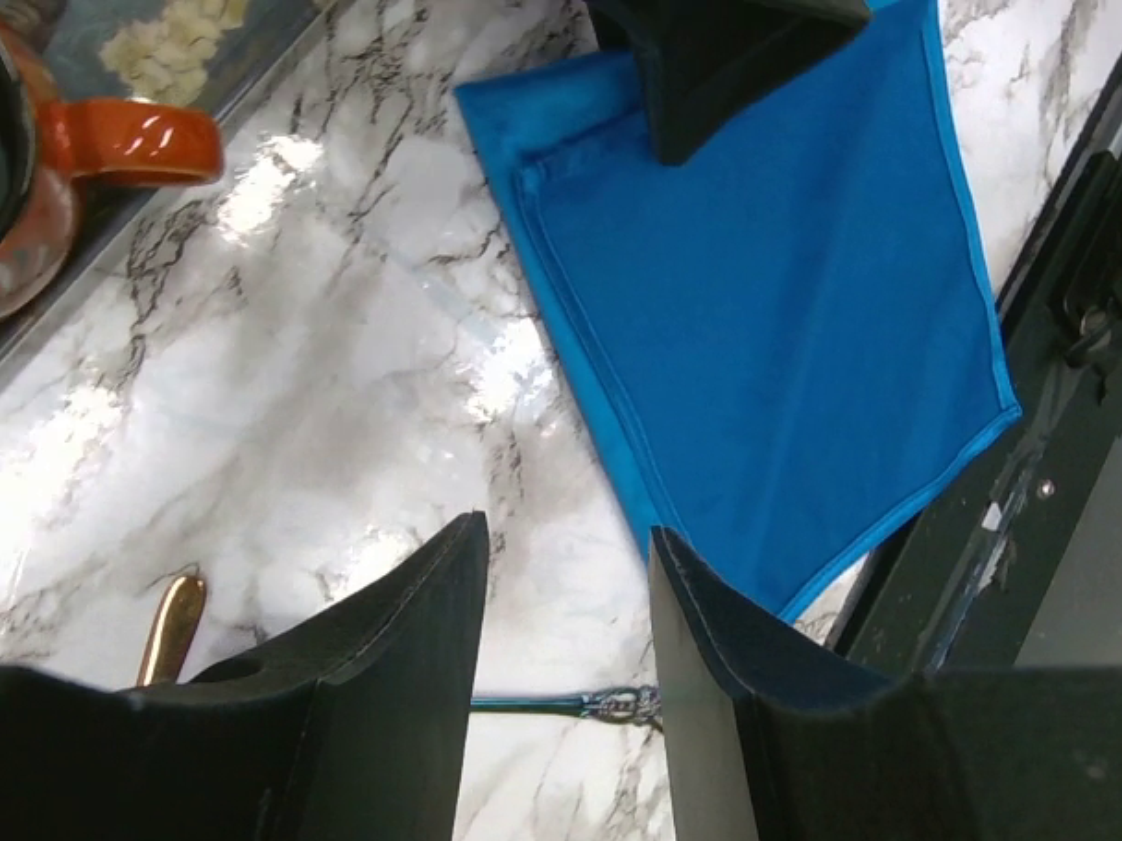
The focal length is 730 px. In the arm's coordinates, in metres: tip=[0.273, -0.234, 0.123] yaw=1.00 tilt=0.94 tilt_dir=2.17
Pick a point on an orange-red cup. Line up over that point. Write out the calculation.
Orange-red cup: at (58, 142)
Going straight down, the gripper lands at: (425, 496)
Gap right in the picture ~ -0.090 m
Gap up in the picture ~ 0.080 m
Picture right, in the arm's axes = (cos(yaw), sin(yaw)) = (cos(1.00), sin(1.00)) = (0.540, 0.841)
Picture up, in the arm's axes = (-sin(yaw), cos(yaw)) = (-0.841, 0.540)
Move = gap right * picture right + gap up * picture up = -0.090 * (0.540, 0.841) + 0.080 * (-0.841, 0.540) = (-0.116, -0.032) m
New position = tip + move = (0.273, -0.234) + (-0.116, -0.032) = (0.157, -0.266) m
Distance to move = sqrt((-0.116)**2 + (-0.032)**2) = 0.120 m
Lined up already (within 0.02 m)? 0.120 >= 0.02, so no
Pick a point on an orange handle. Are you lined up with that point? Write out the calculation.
Orange handle: at (128, 142)
Going straight down, the gripper lands at: (425, 496)
Gap right in the picture ~ -0.078 m
Gap up in the picture ~ 0.082 m
Picture right, in the arm's axes = (cos(yaw), sin(yaw)) = (cos(1.00), sin(1.00)) = (0.540, 0.841)
Picture up, in the arm's axes = (-sin(yaw), cos(yaw)) = (-0.841, 0.540)
Move = gap right * picture right + gap up * picture up = -0.078 * (0.540, 0.841) + 0.082 * (-0.841, 0.540) = (-0.111, -0.021) m
New position = tip + move = (0.273, -0.234) + (-0.111, -0.021) = (0.162, -0.255) m
Distance to move = sqrt((-0.111)**2 + (-0.021)**2) = 0.113 m
Lined up (within 0.02 m)? 0.113 >= 0.02, so no
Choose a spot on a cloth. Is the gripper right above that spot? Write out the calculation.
Cloth: at (766, 308)
Going straight down, the gripper lands at: (425, 496)
Gap right in the picture ~ 0.143 m
Gap up in the picture ~ 0.072 m
Picture right, in the arm's axes = (cos(yaw), sin(yaw)) = (cos(1.00), sin(1.00)) = (0.540, 0.841)
Picture up, in the arm's axes = (-sin(yaw), cos(yaw)) = (-0.841, 0.540)
Move = gap right * picture right + gap up * picture up = 0.143 * (0.540, 0.841) + 0.072 * (-0.841, 0.540) = (0.017, 0.159) m
New position = tip + move = (0.273, -0.234) + (0.017, 0.159) = (0.290, -0.075) m
Distance to move = sqrt(0.017**2 + 0.159**2) = 0.160 m
Lined up (within 0.02 m)? 0.160 >= 0.02, so no
